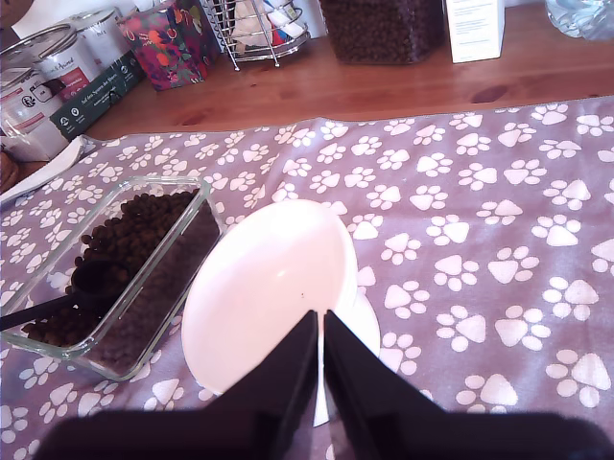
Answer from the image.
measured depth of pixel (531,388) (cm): 24.9
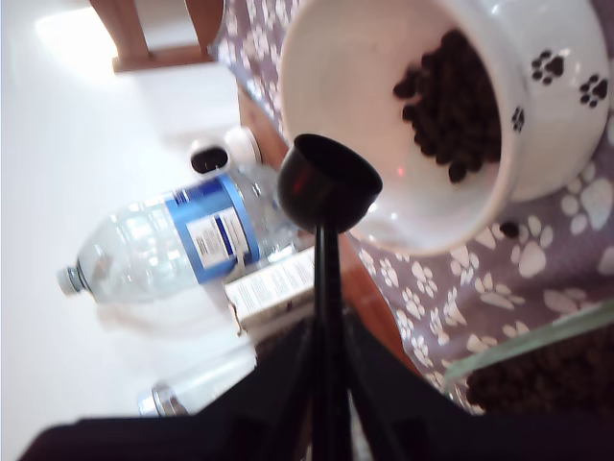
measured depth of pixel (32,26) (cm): 84.0
